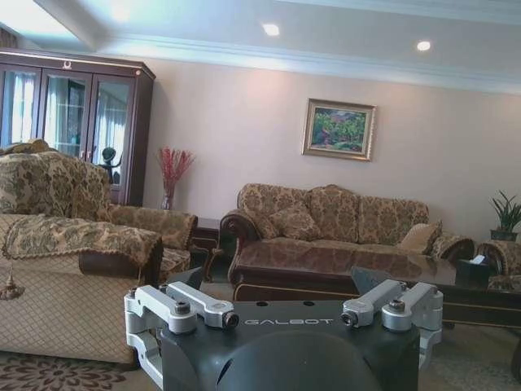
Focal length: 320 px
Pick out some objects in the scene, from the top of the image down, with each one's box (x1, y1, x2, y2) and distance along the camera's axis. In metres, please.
- dark wooden cabinet: [0, 48, 155, 205]; 3.204 m
- framed landscape painting: [303, 99, 376, 161]; 3.610 m
- brown floral sofa: [0, 152, 196, 363]; 1.261 m
- patterned cushion: [0, 152, 77, 217]; 1.546 m
- patterned cushion: [72, 160, 110, 222]; 1.972 m
- brown floral sofa: [221, 184, 474, 300]; 3.328 m
- patterned cushion: [238, 184, 307, 216]; 3.327 m
- patterned cushion: [309, 185, 360, 243]; 3.350 m
- glass vase: [161, 187, 175, 210]; 3.387 m
- green potted plant: [491, 191, 521, 241]; 3.399 m
- patterned cushion: [358, 196, 428, 245]; 3.312 m
- patterned cushion: [269, 203, 321, 241]; 3.115 m
- patterned cushion: [246, 209, 280, 239]; 2.854 m
- patterned cushion: [3, 215, 160, 266]; 1.271 m
- wooden side table: [192, 218, 224, 282]; 2.830 m
- patterned cushion: [396, 221, 442, 254]; 2.957 m
- patterned cushion: [159, 248, 190, 283]; 1.803 m
- black tissue box: [456, 259, 491, 288]; 1.802 m

